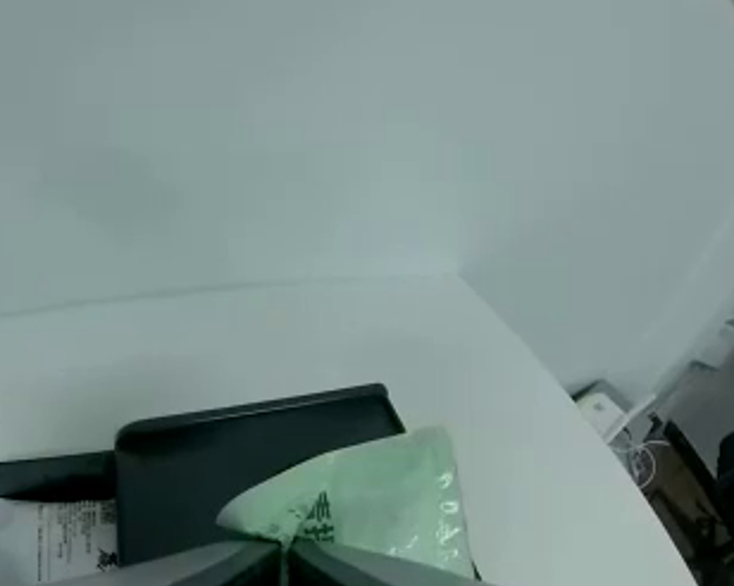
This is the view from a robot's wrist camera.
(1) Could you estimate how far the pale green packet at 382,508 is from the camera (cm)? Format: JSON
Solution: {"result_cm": 10.3}
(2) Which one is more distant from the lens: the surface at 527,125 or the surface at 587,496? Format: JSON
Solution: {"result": "surface at 527,125"}
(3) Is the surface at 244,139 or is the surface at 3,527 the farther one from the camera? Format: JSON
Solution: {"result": "surface at 244,139"}
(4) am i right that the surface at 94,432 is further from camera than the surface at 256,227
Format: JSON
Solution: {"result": false}
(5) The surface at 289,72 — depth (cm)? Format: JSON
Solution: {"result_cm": 27.2}
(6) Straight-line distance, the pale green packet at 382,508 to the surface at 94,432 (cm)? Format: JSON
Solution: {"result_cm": 21.8}
